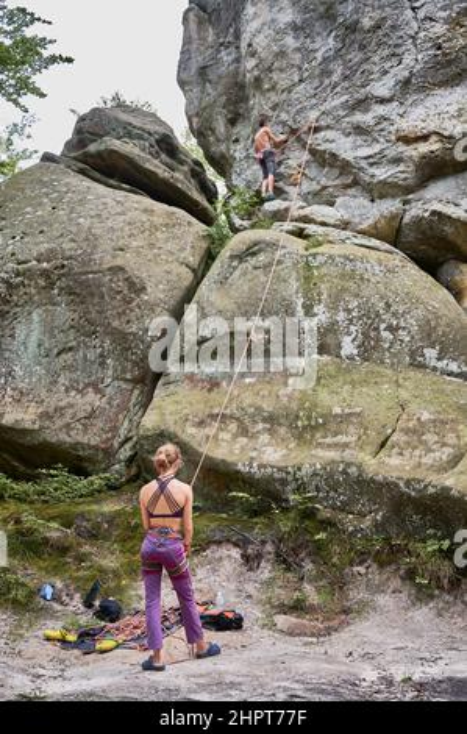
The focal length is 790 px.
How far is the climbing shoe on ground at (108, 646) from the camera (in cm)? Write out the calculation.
Edge pixels: (94, 648), (119, 643)
Actual size ≈ 24.3 cm
Size in pixels = √((119 − 94)² + (648 − 643)²) = 25 px
Distance = focal length × actual size / size in pixels = 790 × 24.3 / 25 = 767.9 cm
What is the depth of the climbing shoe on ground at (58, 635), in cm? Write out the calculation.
Edge pixels: (43, 634), (77, 636)
Actual size ≈ 35.0 cm
Size in pixels = √((77 − 43)² + (636 − 634)²) = 34 px
Distance = focal length × actual size / size in pixels = 790 × 35.0 / 34 = 813.2 cm
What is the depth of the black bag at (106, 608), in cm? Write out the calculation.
Edge pixels: (94, 611), (123, 611)
Actual size ≈ 31.9 cm
Size in pixels = 123 − 94 = 29 px
Distance = focal length × actual size / size in pixels = 790 × 31.9 / 29 = 869.0 cm
